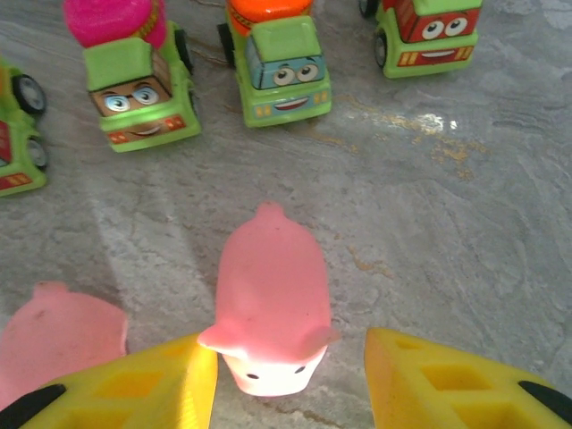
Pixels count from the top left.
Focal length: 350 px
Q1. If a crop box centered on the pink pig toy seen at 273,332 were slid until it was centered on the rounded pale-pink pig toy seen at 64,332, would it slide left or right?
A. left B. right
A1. A

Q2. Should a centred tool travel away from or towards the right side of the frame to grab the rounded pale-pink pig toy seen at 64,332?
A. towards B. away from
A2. B

